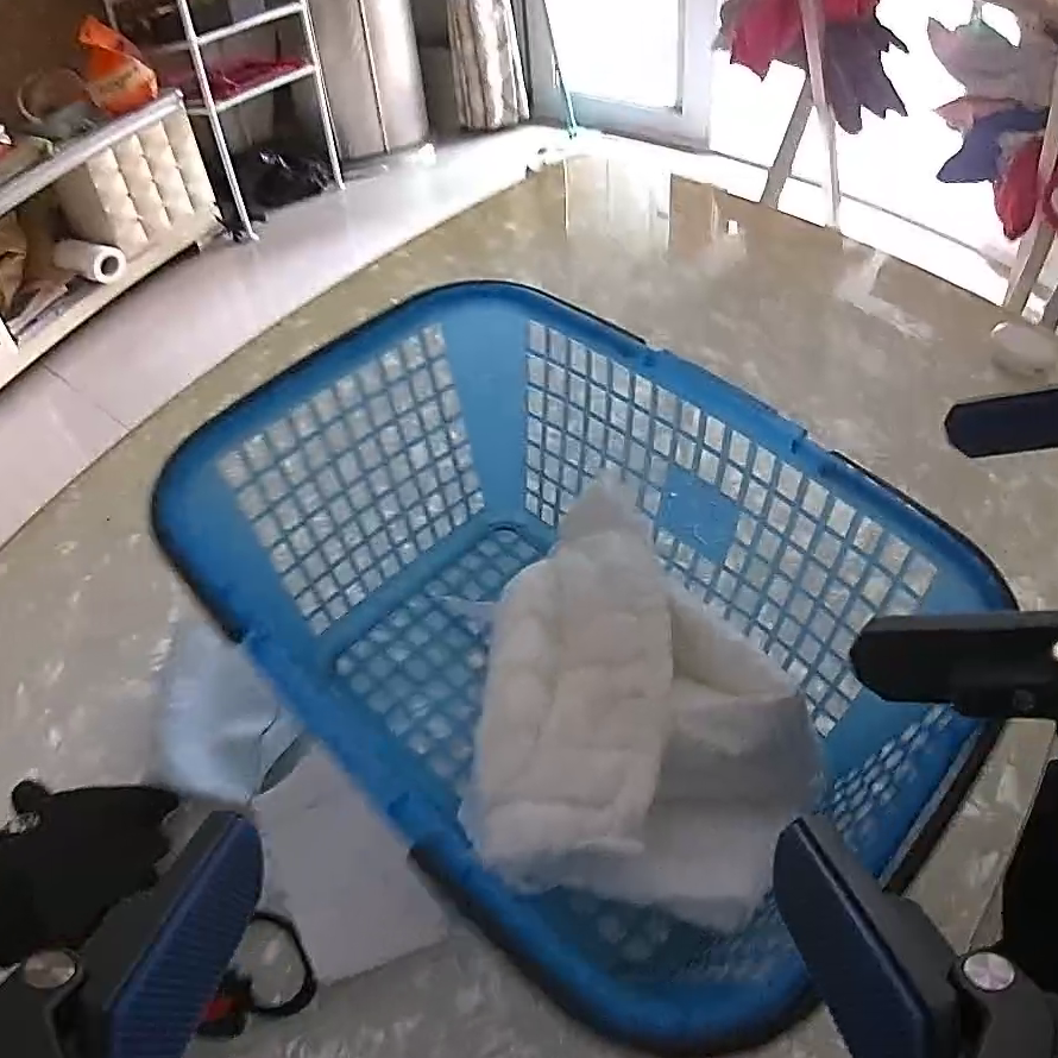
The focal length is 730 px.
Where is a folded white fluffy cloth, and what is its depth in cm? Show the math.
Pixel: (586, 715)
Edges: (486, 666), (816, 737)
Span in the image = √((816 − 486)² + (737 − 666)²) = 338 px
True span ≈ 12.1 cm
Depth = focal length × true span / span in the image = 730 × 12.1 / 338 = 26.1 cm
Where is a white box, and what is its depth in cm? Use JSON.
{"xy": [360, 893], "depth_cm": 28.8}
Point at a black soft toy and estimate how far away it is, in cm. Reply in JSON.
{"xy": [51, 869], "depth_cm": 24.7}
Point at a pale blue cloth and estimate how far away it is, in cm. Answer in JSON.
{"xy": [218, 715], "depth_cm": 32.9}
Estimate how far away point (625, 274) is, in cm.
53.0
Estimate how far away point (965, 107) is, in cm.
57.6
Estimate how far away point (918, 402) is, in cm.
43.4
